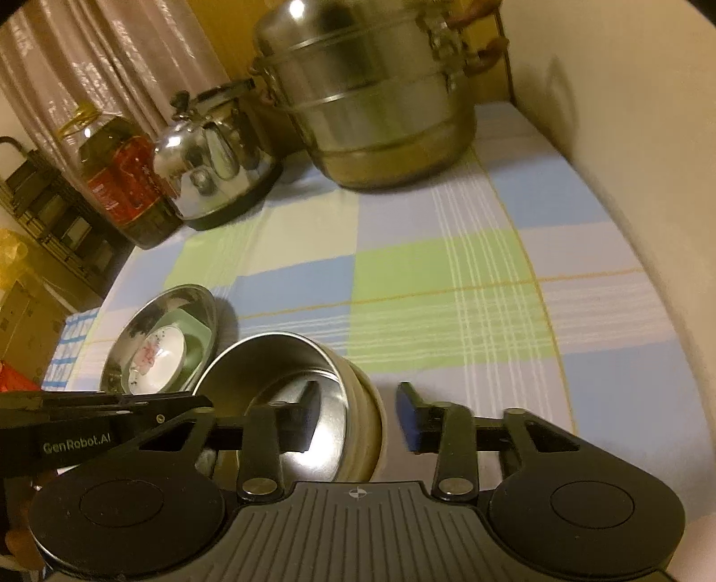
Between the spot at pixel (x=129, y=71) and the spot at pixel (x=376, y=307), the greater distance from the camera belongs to the spot at pixel (x=129, y=71).
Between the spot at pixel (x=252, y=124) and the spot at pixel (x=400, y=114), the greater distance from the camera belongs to the spot at pixel (x=252, y=124).
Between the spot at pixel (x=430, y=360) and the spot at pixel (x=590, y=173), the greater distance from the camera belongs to the spot at pixel (x=590, y=173).
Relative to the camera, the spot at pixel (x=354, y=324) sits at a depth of 12.3 in.
